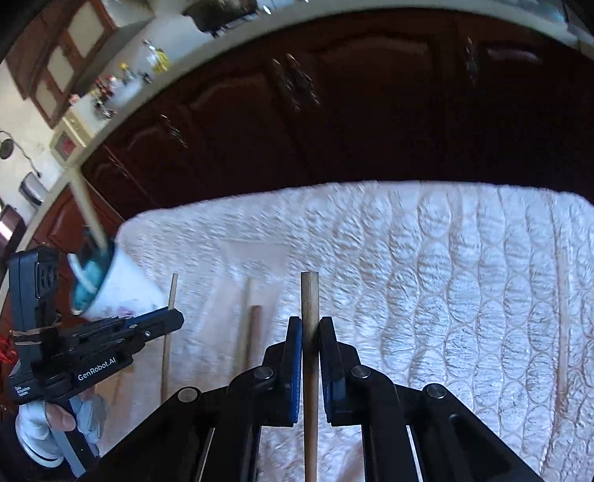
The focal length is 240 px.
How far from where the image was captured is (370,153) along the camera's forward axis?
2.027 ft

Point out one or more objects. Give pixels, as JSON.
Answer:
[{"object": "thicker light chopstick", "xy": [309, 295]}]

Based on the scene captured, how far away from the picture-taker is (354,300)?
216 millimetres

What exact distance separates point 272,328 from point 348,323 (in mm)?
76

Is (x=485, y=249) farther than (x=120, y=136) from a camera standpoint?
No

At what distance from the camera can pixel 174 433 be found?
0.05 meters

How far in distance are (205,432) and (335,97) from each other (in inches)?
24.54

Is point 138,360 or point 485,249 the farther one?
point 138,360

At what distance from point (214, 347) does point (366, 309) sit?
0.551 ft

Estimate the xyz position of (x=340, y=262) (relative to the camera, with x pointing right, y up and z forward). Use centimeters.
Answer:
(4.1, -2.1, 23.1)

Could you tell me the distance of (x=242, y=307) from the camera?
25.7cm

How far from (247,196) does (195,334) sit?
180 mm

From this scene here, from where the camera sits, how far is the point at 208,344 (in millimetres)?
245

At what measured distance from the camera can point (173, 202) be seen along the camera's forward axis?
0.96 meters

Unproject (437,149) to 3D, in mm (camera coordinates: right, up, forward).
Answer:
(367, 253, 538)

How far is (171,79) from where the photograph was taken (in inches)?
19.34

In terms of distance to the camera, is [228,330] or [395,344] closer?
[395,344]

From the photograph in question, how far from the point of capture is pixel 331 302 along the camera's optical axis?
0.22 meters
